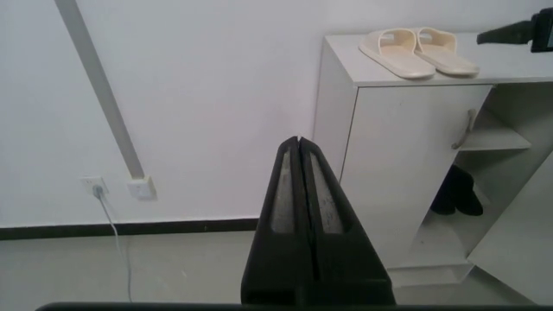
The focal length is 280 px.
i need the depth for the cream slippers @ [418, 50]
In m, please. 0.472m
which one is more distant the cabinet @ [390, 130] or the point at [172, 45] The point at [172, 45]
Has the point at [539, 192] got more than 1m of space between it and the camera? No
Does the point at [185, 268] appear closer to the camera than the point at [198, 25] in this picture? No
Which is farther from the spot the photo was taken from, the point at [237, 79] or the point at [179, 280]? The point at [179, 280]
